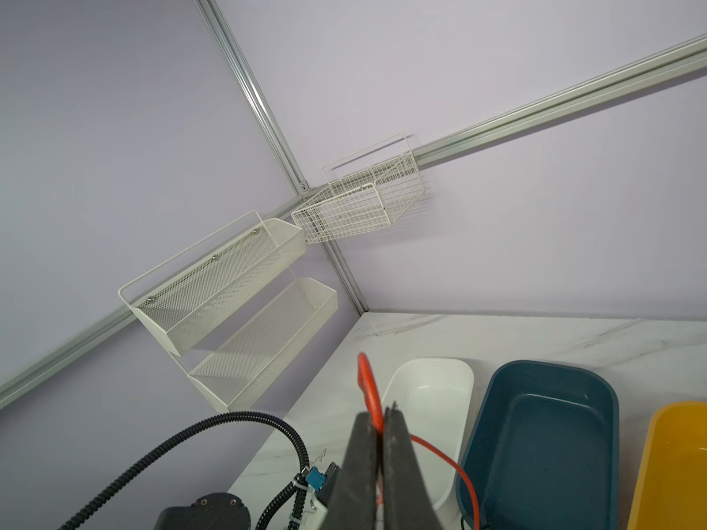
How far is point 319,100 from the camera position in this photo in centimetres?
69.0

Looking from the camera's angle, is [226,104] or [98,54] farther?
[226,104]

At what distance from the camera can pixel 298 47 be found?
2.137ft

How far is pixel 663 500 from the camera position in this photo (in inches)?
12.30

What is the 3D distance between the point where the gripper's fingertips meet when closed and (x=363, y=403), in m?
0.61

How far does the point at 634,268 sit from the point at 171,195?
0.91 meters

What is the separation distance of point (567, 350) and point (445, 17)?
57.9 centimetres

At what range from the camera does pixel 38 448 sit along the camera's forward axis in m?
0.52

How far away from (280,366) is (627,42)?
0.77 m

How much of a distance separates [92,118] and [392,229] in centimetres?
63.5

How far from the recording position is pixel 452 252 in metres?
0.70

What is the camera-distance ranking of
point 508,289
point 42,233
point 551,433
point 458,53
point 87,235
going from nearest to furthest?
point 551,433
point 458,53
point 42,233
point 87,235
point 508,289

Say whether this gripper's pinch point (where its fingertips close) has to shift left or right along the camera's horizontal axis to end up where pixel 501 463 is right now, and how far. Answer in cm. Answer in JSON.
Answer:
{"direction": "right", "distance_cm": 21.3}

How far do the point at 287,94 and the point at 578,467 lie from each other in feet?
2.86

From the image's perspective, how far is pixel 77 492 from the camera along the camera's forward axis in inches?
21.54

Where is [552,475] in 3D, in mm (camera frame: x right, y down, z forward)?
(268, 264, 386)

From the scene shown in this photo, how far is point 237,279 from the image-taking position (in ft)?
1.92

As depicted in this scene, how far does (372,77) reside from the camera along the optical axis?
58.6 centimetres

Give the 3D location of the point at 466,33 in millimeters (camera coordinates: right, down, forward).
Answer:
(183, -349, 455)

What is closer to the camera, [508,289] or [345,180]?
[508,289]

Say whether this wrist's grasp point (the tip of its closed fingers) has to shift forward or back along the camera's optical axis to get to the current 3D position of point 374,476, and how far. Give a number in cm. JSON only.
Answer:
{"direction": "back", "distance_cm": 2.6}

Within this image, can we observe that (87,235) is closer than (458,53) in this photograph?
No

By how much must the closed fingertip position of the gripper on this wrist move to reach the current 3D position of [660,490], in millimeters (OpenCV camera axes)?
(342, 192, 220)

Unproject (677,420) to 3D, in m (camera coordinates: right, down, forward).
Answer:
(0.384, 0.172, 0.325)

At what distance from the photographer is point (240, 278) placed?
58.8 centimetres

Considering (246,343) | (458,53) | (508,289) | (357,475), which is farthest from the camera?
(246,343)

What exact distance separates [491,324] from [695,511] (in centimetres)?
39.0
